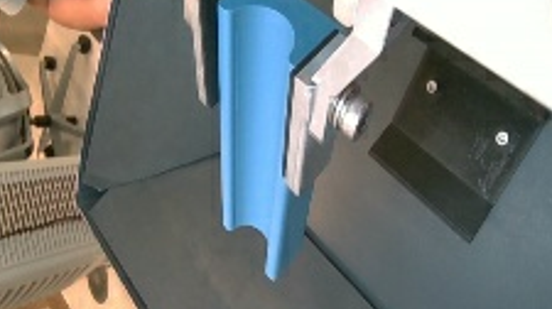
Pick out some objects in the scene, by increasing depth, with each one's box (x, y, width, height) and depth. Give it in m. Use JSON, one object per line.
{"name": "black metal bracket", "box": [370, 29, 180, 211], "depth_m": 0.384}
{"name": "gray chair", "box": [32, 34, 59, 123], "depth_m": 2.086}

